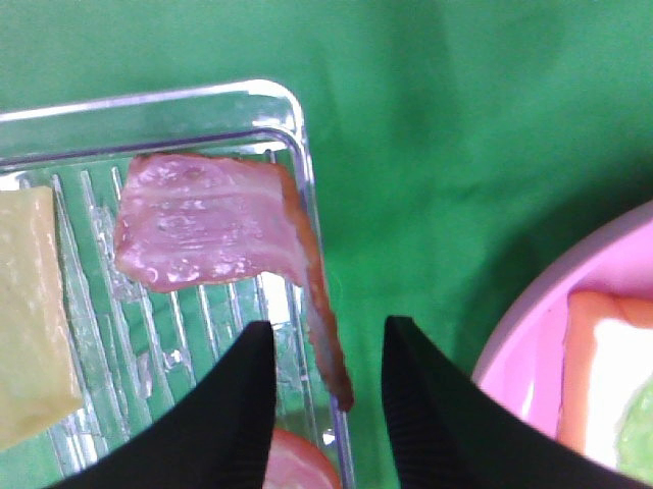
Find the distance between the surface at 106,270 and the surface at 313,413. about 9.7 cm
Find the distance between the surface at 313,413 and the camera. about 19.9 cm
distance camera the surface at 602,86 about 16.5 cm
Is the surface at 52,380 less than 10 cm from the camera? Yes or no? no
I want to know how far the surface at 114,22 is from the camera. about 16.7 cm
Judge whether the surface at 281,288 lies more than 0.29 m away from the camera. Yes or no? no
